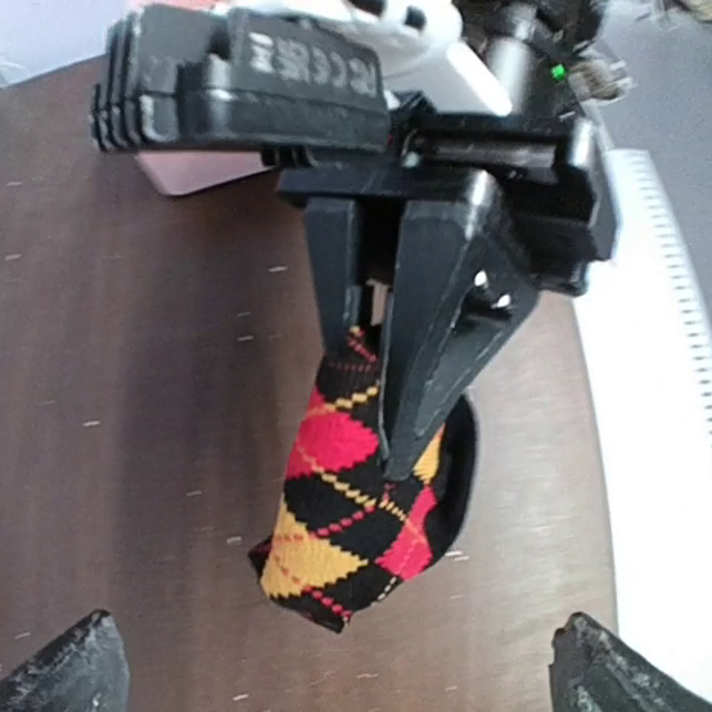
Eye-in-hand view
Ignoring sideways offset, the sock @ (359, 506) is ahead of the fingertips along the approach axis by 0.05 metres.
